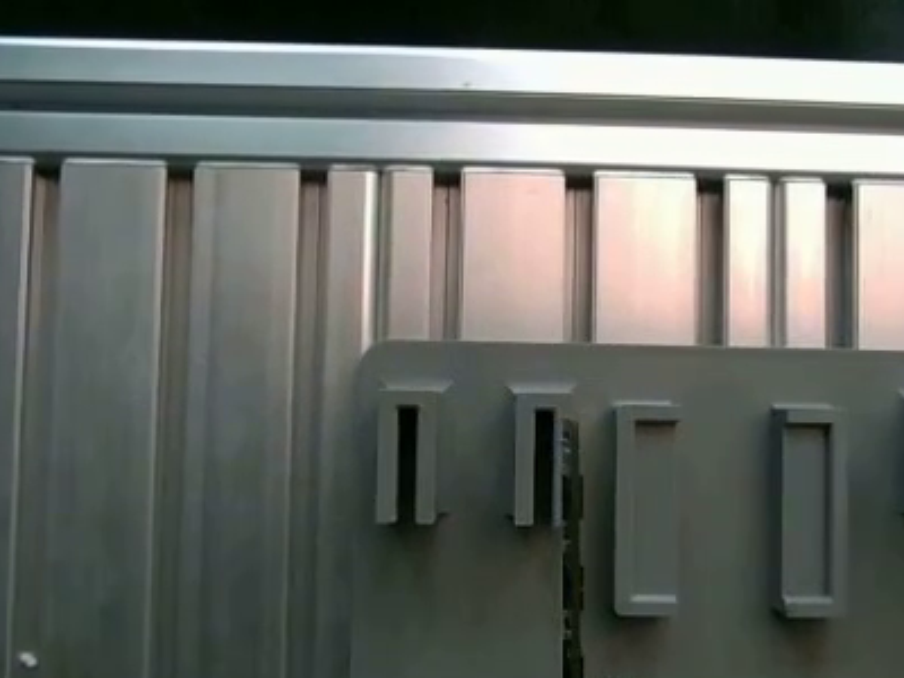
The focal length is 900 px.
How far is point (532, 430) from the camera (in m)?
0.24
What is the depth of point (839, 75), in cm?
27.3
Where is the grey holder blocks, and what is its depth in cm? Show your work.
Position in the image: (645, 505)
Edges: (646, 401), (646, 615)
Apparent size = 615 - 401 = 214 px
True size ≈ 5.9 cm
Depth = focal length * true size / apparent size = 900 * 5.9 / 214 = 24.8 cm
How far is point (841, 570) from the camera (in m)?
0.25
